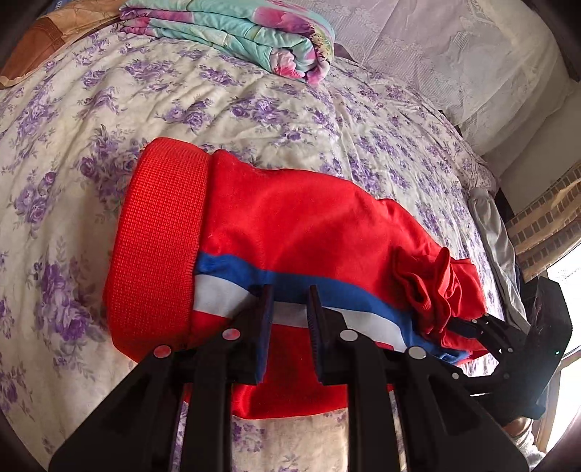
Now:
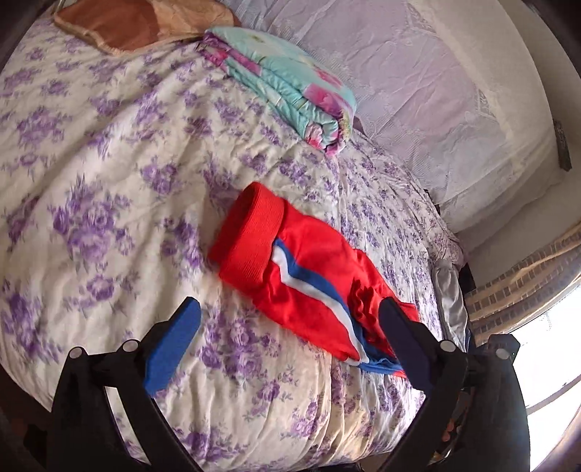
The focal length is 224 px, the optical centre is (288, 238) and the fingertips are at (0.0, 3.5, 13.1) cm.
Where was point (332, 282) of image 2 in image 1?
[349, 276]
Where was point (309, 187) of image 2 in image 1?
[287, 124]
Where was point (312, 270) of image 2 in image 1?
[305, 273]
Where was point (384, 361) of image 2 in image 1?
[445, 357]
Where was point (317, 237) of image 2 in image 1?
[308, 206]
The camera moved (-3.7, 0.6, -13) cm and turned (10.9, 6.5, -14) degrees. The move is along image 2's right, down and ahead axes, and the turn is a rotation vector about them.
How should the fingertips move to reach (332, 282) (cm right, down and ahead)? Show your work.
Match in image 1: (349, 276)
Lens distortion: small
Corrected for the turn = (349, 276) rotated by (-10.9, -6.5, 14) degrees = (309, 331)
Shift in y = 331 - 282 = 49 px
Pixels from centre = 331 - 238 = 93 px
Depth = (focal length × move down - pixels from centre × move ahead) / shift = (224 × 0.6 - 93 × (-13)) / 49 = (134.4 - (-1209)) / 49 = 1343.4 / 49 = 27.4 cm
Right of the camera = (x - centre x) × depth / focal length = (332 - 288) × 27.4 / 224 = 5.4 cm
Down from the camera = (y - centre y) × depth / focal length = (282 - 238) × 27.4 / 224 = 5.4 cm
Offset = (right, down, depth) - fingertips = (5.4, 5.4, 27.4) - (0.0, 3.5, 13.1) = (5.4, 1.9, 14.3) cm
Is that point where the fingertips would close? no
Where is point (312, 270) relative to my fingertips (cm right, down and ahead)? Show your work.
Match in image 1: (305, 273)
Lens distortion: small
Corrected for the turn = (305, 273) rotated by (-10.9, -6.5, 14) degrees = (265, 318)
Shift in y = 318 - 270 = 48 px
Pixels from centre = 318 - 238 = 80 px
Depth = (focal length × move down - pixels from centre × move ahead) / shift = (224 × 0.6 - 80 × (-13)) / 48 = (134.4 - (-1040)) / 48 = 1174.4 / 48 = 24.5 cm
Right of the camera = (x - centre x) × depth / focal length = (312 - 288) × 24.5 / 224 = 2.6 cm
Down from the camera = (y - centre y) × depth / focal length = (270 - 238) × 24.5 / 224 = 3.5 cm
Offset = (right, down, depth) - fingertips = (2.6, 3.5, 24.5) - (0.0, 3.5, 13.1) = (2.6, 0.0, 11.4) cm
Is that point where the fingertips would close? no
